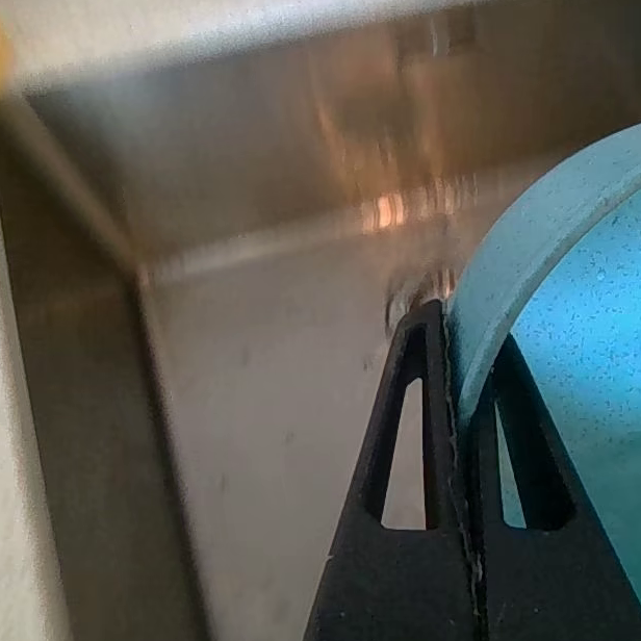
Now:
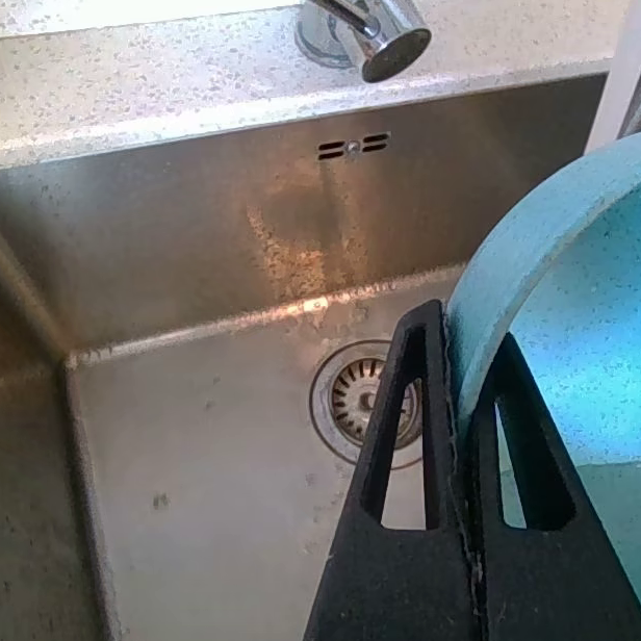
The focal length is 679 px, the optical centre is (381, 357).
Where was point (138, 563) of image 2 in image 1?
[218, 483]
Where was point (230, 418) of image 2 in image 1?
[304, 339]
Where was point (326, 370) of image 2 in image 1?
[403, 286]
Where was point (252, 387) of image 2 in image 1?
[326, 306]
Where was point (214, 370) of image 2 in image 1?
[287, 288]
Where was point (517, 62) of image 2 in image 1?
out of view
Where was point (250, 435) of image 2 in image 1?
[324, 356]
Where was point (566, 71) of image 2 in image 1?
out of view
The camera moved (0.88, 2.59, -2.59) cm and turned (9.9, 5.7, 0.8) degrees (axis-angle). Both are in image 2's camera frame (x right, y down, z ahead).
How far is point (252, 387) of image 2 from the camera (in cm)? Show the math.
Match in image 1: (326, 306)
Lens distortion: small
With the camera's turn undone = (326, 306) rotated by (-9.9, -5.7, -0.8) degrees = (257, 425)
Parallax in y = 425 - 387 = 38 px
Pixels from centre = 425 - 357 = 68 px
Depth = (focal length * move down - pixels from centre * move ahead) / parallax = (679 * 2.59 - 68 * (-2.59)) / 38 = (1758.61 - (-176.12)) / 38 = 1934.73 / 38 = 50.9 cm
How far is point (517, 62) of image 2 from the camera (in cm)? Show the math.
Match in image 1: out of view, so can't triangulate
Estimated depth: about 44.3 cm
